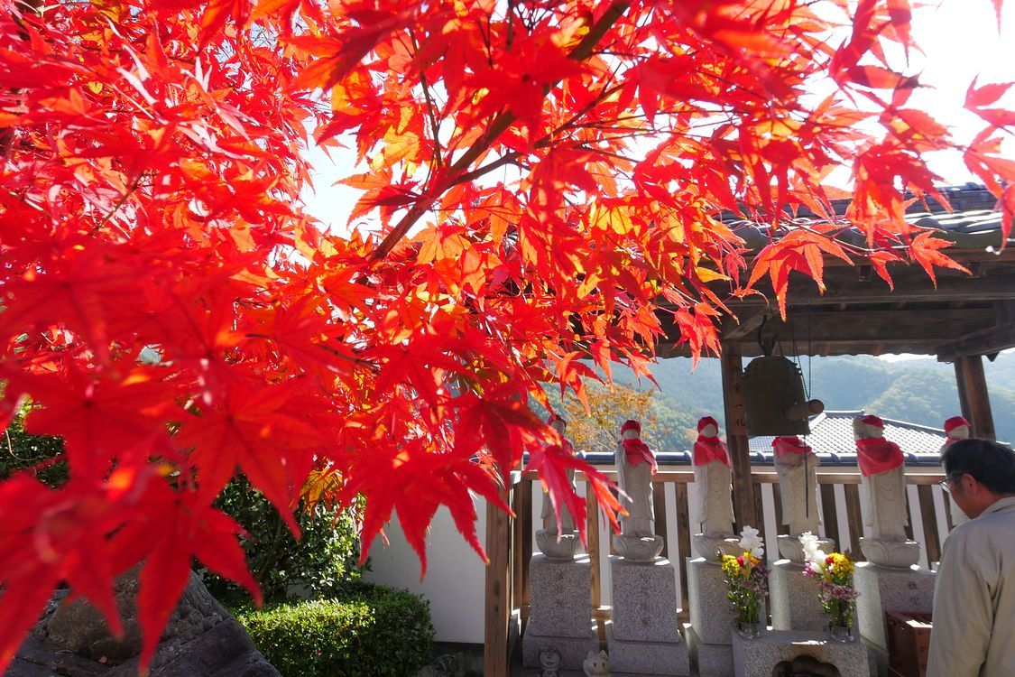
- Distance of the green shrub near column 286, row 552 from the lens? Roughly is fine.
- 4.1 m
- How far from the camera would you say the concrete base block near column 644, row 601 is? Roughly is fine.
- 3.6 m
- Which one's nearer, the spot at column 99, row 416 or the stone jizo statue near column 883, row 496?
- the spot at column 99, row 416
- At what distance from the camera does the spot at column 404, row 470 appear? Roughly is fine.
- 1.2 m
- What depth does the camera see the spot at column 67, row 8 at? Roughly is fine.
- 1.8 m
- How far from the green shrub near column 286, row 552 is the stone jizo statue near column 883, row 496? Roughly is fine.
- 3.5 m
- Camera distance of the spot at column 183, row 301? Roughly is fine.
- 1.0 m
